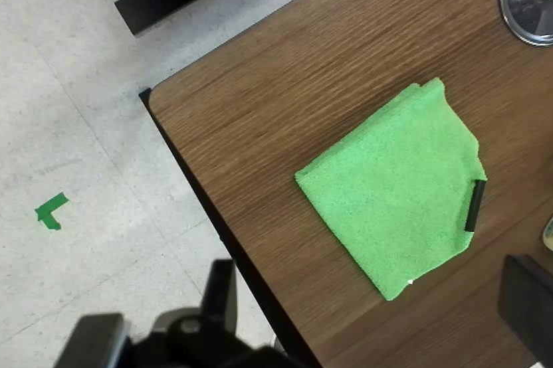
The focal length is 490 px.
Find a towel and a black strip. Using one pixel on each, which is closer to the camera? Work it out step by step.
Towel: pixel (387, 185), depth ≈ 45.3 cm
Black strip: pixel (151, 0), depth ≈ 102.3 cm
Comparison: 45.3 < 102.3
Closer to the camera: towel
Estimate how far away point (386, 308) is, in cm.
48.6
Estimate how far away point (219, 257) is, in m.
1.180
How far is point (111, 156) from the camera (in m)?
1.081
